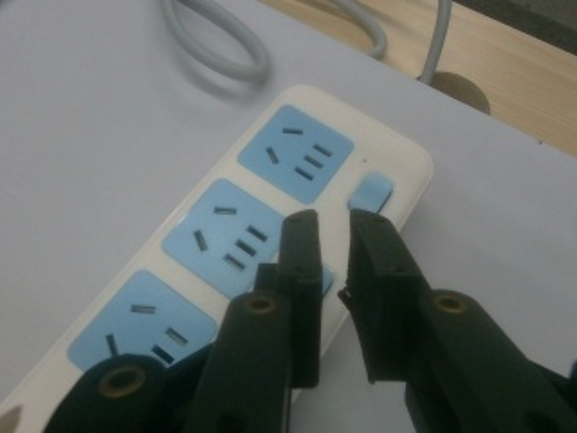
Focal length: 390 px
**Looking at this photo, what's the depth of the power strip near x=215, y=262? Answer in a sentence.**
Its depth is about 13.3 cm.

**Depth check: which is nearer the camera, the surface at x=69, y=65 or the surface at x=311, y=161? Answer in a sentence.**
The surface at x=311, y=161 is nearer the lens.

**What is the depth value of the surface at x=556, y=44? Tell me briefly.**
114.5 cm from the camera.

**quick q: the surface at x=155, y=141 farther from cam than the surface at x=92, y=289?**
Yes.

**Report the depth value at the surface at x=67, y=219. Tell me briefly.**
Maybe 16.9 cm.

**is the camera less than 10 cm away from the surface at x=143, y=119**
No.

